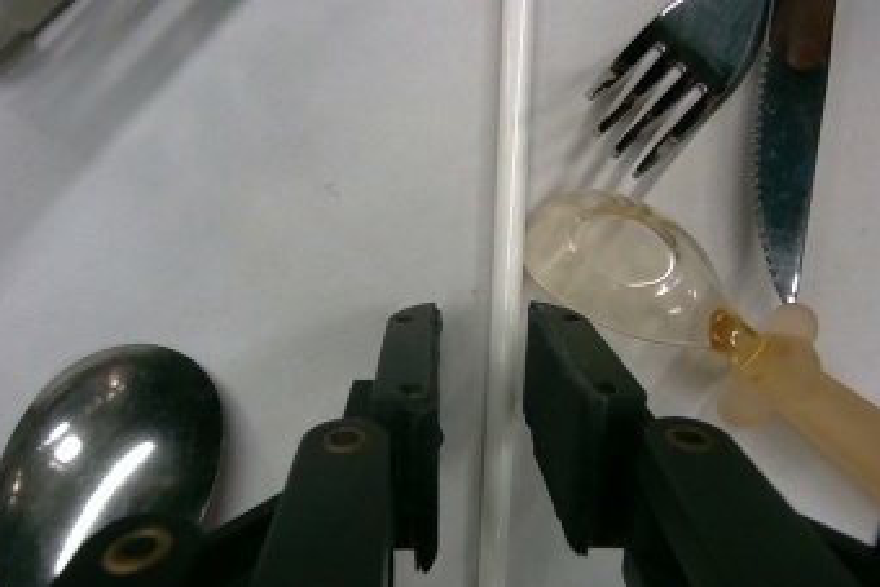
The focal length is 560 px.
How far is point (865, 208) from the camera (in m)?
0.126
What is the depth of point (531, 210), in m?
0.120
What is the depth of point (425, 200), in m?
0.118
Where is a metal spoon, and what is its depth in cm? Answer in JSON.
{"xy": [112, 453], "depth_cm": 10.0}
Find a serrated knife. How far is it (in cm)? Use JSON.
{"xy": [793, 86], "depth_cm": 11.9}
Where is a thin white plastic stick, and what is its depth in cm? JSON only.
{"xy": [508, 272], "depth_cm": 11.7}
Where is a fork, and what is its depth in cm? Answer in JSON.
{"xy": [689, 55], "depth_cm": 12.4}
